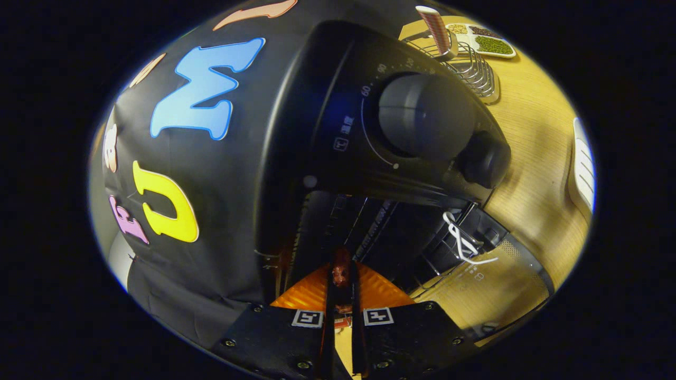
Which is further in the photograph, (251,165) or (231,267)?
(231,267)

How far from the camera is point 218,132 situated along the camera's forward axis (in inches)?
12.13

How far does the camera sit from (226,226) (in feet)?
1.371

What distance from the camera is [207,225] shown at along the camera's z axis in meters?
0.396

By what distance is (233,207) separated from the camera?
1.318 feet

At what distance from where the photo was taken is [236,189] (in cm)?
38.3

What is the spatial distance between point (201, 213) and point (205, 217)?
20 millimetres

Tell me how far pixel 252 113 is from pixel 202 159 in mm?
191

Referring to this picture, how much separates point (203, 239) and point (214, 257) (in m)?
0.089

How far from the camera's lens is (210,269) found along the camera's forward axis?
1.399ft

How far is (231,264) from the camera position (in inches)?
18.31

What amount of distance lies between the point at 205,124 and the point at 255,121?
0.144m

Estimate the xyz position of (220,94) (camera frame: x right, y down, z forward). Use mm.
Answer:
(-288, -273, 261)

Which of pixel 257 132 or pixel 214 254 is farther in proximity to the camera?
pixel 214 254

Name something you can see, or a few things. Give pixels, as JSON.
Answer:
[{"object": "table", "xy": [533, 158]}, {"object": "electric oven", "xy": [338, 158]}, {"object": "wire rack", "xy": [470, 68]}, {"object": "dial panel", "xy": [422, 116]}]

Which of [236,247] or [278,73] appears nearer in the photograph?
[278,73]

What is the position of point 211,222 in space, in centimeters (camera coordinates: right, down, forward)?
(-38.7, 10.2, 39.8)

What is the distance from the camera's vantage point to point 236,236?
0.438 metres
